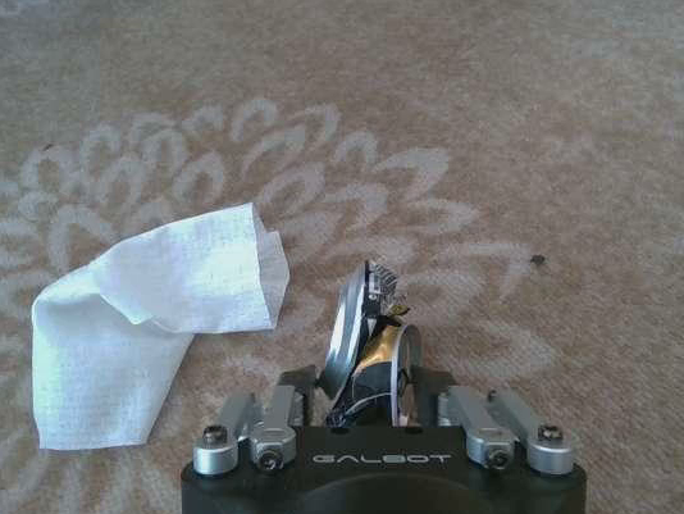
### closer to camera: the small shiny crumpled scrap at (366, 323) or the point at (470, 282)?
The small shiny crumpled scrap at (366, 323), I think.

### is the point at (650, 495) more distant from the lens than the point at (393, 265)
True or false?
False

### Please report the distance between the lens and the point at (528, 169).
The camera is 319 millimetres from the point at (528, 169).

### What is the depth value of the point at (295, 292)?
Around 278 millimetres.

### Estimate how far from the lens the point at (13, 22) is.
Maybe 551 millimetres.

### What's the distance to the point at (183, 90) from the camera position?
The camera is 424 millimetres from the point at (183, 90).

